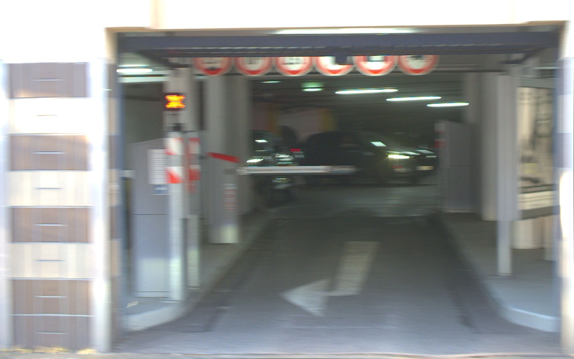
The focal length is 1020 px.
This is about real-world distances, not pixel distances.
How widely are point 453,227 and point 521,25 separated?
818 cm

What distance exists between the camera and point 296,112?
3272 centimetres

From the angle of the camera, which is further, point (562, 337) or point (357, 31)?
point (562, 337)

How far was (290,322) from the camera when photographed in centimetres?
851

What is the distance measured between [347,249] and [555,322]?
17.5 feet

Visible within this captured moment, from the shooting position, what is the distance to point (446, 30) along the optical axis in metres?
7.07

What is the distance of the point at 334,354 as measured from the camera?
23.9ft

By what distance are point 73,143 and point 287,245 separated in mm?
6624

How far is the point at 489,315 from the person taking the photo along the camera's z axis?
28.7 feet

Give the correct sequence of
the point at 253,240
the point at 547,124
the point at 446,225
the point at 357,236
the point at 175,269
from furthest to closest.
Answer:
the point at 446,225, the point at 357,236, the point at 253,240, the point at 547,124, the point at 175,269

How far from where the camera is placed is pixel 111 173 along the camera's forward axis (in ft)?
23.3

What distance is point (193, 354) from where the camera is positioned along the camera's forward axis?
290 inches

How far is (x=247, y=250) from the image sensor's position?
1235cm

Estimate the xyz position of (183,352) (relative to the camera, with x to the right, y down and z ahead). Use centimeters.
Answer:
(-73, 127, 742)

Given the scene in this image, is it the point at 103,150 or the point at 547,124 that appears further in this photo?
the point at 547,124

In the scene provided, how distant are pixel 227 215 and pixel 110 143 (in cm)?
546

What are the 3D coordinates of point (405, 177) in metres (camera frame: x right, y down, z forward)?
(3.44, 0.04, 29.40)

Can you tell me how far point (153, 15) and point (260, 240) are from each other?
670cm

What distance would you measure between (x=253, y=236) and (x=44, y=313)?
6.42 meters

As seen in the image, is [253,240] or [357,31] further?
[253,240]

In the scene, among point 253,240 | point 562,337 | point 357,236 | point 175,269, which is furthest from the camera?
point 357,236

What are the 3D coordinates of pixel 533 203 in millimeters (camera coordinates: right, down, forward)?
(2370, 261, 9767)

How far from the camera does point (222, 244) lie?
12.5 m
